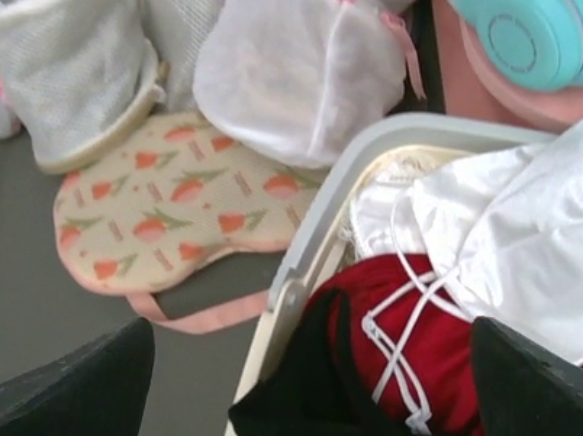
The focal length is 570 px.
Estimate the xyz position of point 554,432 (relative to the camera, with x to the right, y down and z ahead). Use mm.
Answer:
(44, 36, 91)

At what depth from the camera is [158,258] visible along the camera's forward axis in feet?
1.653

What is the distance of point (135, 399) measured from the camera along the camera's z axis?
133mm

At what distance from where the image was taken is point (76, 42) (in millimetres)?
527

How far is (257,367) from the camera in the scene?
0.300 meters

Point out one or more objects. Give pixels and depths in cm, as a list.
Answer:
- red garment (443, 348): 29.5 cm
- white garment (570, 232): 25.4 cm

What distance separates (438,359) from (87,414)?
0.224m

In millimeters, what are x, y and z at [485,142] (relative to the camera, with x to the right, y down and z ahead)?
(113, -44, 328)

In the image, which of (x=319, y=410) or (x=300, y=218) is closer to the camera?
(x=319, y=410)

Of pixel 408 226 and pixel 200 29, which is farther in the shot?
pixel 200 29

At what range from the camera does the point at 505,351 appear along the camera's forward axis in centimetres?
11.6

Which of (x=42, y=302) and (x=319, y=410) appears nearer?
(x=319, y=410)

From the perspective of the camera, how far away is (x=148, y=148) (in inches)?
21.23

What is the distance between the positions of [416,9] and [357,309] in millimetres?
379

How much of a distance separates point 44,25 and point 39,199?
0.618 feet

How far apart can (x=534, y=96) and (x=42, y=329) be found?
48.1cm

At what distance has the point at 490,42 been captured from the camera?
1.012ft

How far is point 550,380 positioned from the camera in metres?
0.095
